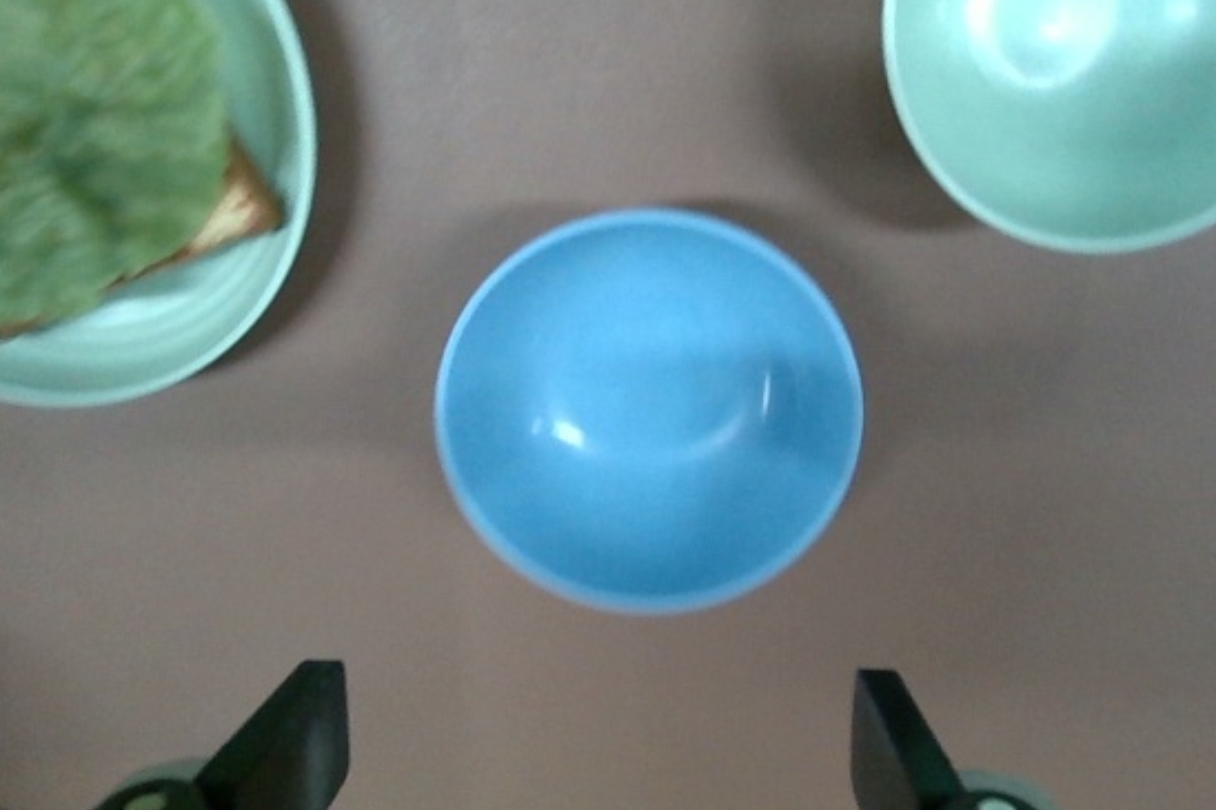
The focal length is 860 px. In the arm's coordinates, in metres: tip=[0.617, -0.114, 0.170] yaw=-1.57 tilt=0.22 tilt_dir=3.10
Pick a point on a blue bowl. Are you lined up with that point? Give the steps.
Blue bowl: at (651, 402)
Where the gripper would land: (630, 424)
Offset right in the picture ≈ 0.008 m
Offset up in the picture ≈ 0.008 m
Picture right, in the arm's axes = (cos(yaw), sin(yaw)) = (cos(-1.57), sin(-1.57)) = (0.001, -1.000)
Picture up, in the arm's axes = (-sin(yaw), cos(yaw)) = (1.000, 0.001)
Move = offset right × picture right + offset up × picture up = 0.008 × (0.001, -1.000) + 0.008 × (1.000, 0.001) = (0.008, -0.008) m
Target = tip + move = (0.617, -0.114) + (0.008, -0.008) = (0.625, -0.122) m
Length of the move = √(0.008² + (-0.008)²) = 0.011 m
Lined up (within 0.02 m)? 0.011 < 0.02, so yes
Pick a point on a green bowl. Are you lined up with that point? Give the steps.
Green bowl: at (1123, 25)
Where the gripper would land: (630, 424)
Offset right in the picture ≈ 0.165 m
Offset up in the picture ≈ 0.135 m
Picture right, in the arm's axes = (cos(yaw), sin(yaw)) = (cos(-1.57), sin(-1.57)) = (0.001, -1.000)
Picture up, in the arm's axes = (-sin(yaw), cos(yaw)) = (1.000, 0.001)
Move = offset right × picture right + offset up × picture up = 0.165 × (0.001, -1.000) + 0.135 × (1.000, 0.001) = (0.135, -0.165) m
Target = tip + move = (0.617, -0.114) + (0.135, -0.165) = (0.752, -0.279) m
Length of the move = √(0.135² + (-0.165)²) = 0.213 m
Lined up (within 0.02 m)? 0.213 ≥ 0.02, so no
